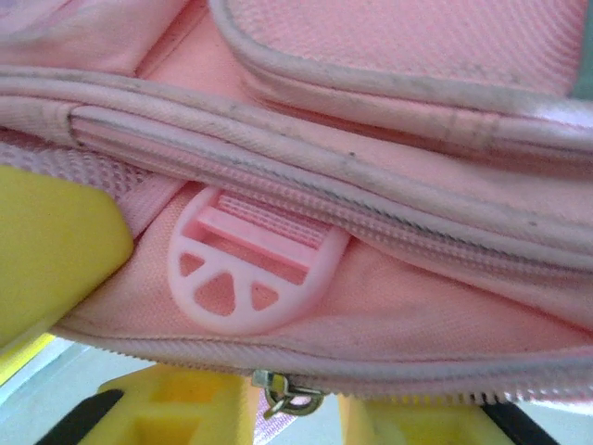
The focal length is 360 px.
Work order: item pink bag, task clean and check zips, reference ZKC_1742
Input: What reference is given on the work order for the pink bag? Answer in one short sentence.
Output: The reference is ZKC_1742.
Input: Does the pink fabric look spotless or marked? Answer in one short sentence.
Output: It looks marked, with greyish dirt along the piped edges.
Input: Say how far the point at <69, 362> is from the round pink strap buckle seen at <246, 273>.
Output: Close to 18.1 cm.
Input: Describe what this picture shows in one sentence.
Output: A close-up of a somewhat grubby pink bag with zips and a pink plastic buckle, with yellow and black gripper parts at the edges of the view.
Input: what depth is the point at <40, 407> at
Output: It's 20.0 cm away.
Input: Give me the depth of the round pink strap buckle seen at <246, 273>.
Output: It's 7.7 cm away.
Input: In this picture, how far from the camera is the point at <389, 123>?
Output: Maybe 7.5 cm.
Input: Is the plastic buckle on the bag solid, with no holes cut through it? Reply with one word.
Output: No
